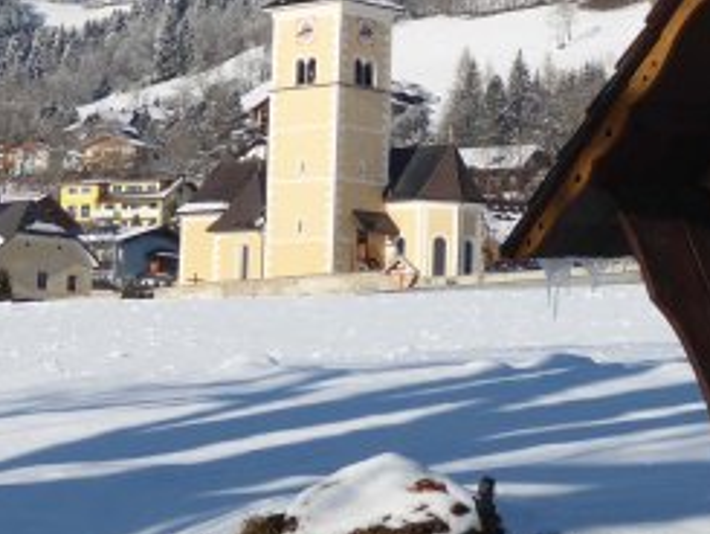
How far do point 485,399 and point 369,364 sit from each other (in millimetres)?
6285

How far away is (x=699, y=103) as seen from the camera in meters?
7.47

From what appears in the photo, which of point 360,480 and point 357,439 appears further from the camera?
point 357,439

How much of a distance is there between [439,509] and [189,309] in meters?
34.8

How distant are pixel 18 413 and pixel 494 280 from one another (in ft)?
158

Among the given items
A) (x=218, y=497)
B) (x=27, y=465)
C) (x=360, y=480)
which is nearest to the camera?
(x=360, y=480)

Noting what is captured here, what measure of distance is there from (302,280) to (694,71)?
68.2 metres

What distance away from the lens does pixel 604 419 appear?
1704 centimetres

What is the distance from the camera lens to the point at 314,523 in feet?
35.7

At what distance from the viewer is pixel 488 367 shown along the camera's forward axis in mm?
22524

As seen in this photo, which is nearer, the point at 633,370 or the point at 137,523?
the point at 137,523

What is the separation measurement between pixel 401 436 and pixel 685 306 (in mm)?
9218

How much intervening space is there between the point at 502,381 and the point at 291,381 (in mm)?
2952

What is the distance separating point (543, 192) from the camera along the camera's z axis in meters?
7.43

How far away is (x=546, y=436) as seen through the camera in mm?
15941

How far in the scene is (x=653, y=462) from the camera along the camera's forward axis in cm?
1305

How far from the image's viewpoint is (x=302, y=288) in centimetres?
7457

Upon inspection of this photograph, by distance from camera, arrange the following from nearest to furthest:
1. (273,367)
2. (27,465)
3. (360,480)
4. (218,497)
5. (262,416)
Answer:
(360,480)
(218,497)
(27,465)
(262,416)
(273,367)

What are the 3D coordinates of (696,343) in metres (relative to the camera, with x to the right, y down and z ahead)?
(1.25, 0.28, 7.39)

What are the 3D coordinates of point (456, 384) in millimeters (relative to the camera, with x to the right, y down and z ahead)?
(1051, 1215, 21124)

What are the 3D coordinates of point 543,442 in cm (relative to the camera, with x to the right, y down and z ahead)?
(143, 133, 1545)
